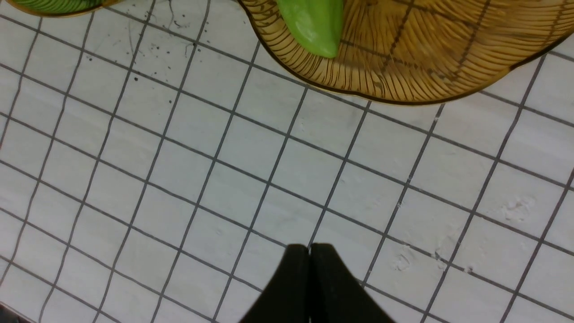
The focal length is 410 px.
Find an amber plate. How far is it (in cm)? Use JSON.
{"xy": [426, 58], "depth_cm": 28.9}
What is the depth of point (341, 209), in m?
0.306
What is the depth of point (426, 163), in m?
0.293
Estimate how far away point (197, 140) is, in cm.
32.6
